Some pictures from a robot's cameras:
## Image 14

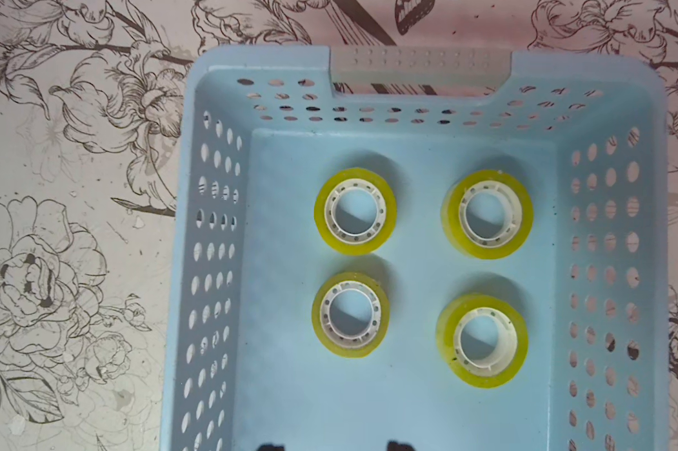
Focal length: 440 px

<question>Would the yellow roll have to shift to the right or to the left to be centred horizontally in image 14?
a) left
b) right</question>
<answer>a</answer>
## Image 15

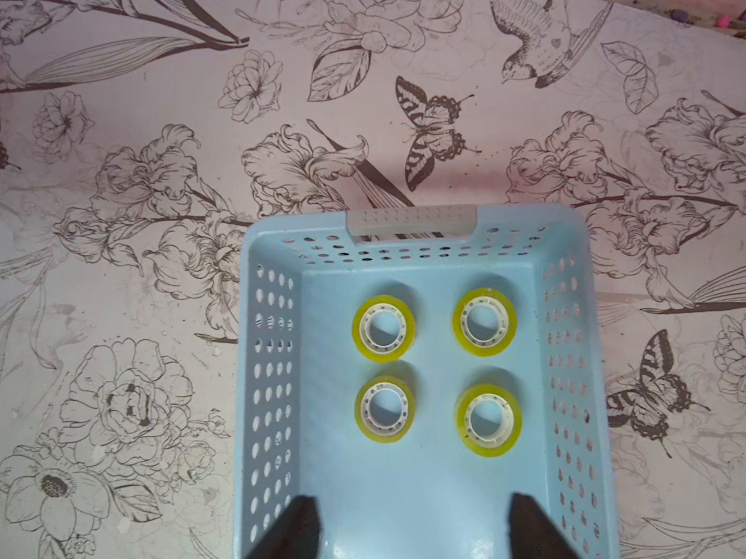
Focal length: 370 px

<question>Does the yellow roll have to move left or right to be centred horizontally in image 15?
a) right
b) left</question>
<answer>b</answer>
